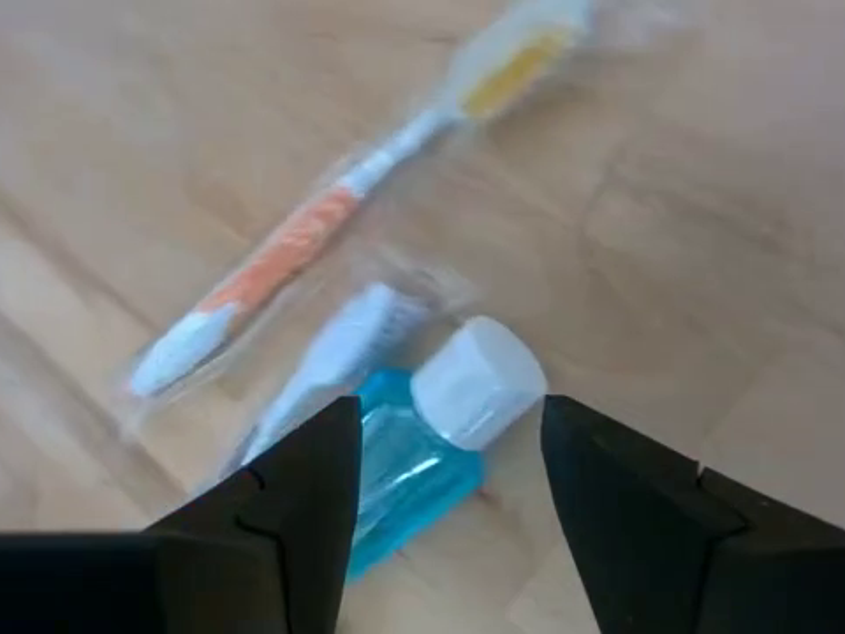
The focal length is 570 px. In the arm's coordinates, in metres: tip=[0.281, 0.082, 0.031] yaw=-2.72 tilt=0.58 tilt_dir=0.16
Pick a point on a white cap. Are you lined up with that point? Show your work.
White cap: pixel (481, 379)
Spot straight below the gripper: (499, 384)
Gap right in the image ≈ -0.004 m
Gap up in the image ≈ 0.001 m
Image right, in the arm's axes = (cos(yaw), sin(yaw)) = (cos(-2.72), sin(-2.72)) = (-0.912, -0.409)
Image up, in the arm's axes = (-sin(yaw), cos(yaw)) = (0.409, -0.912)
Move = gap right × image right + gap up × image up = -0.004 × (-0.912, -0.409) + 0.001 × (0.409, -0.912) = (0.004, 0.001) m
Goal = tip + move = (0.281, 0.082) + (0.004, 0.001) = (0.285, 0.083) m
Length of the move = √(0.004² + 0.001²) = 0.004 m
Lined up (within 0.02 m)? 0.004 < 0.02, so yes
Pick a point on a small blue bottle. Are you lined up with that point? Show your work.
Small blue bottle: pixel (440, 411)
Spot straight below the gripper: (499, 384)
Gap right in the image ≈ -0.012 m
Gap up in the image ≈ -0.008 m
Image right, in the arm's axes = (cos(yaw), sin(yaw)) = (cos(-2.72), sin(-2.72)) = (-0.912, -0.409)
Image up, in the arm's axes = (-sin(yaw), cos(yaw)) = (0.409, -0.912)
Move = gap right × image right + gap up × image up = -0.012 × (-0.912, -0.409) + (-0.008) × (0.409, -0.912) = (0.008, 0.012) m
Goal = tip + move = (0.281, 0.082) + (0.008, 0.012) = (0.289, 0.094) m
Length of the move = √(0.008² + 0.012²) = 0.014 m
Lined up (within 0.02 m)? 0.014 < 0.02, so yes
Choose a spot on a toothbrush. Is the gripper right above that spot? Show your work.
Toothbrush: pixel (504, 60)
Spot straight below the gripper: (499, 384)
Gap right in the image ≈ -0.007 m
Gap up in the image ≈ 0.071 m
Image right, in the arm's axes = (cos(yaw), sin(yaw)) = (cos(-2.72), sin(-2.72)) = (-0.912, -0.409)
Image up, in the arm's axes = (-sin(yaw), cos(yaw)) = (0.409, -0.912)
Move = gap right × image right + gap up × image up = -0.007 × (-0.912, -0.409) + 0.071 × (0.409, -0.912) = (0.035, -0.062) m
Goal = tip + move = (0.281, 0.082) + (0.035, -0.062) = (0.316, 0.020) m
Length of the move = √(0.035² + (-0.062)²) = 0.071 m
Lined up (within 0.02 m)? 0.071 ≥ 0.02, so no
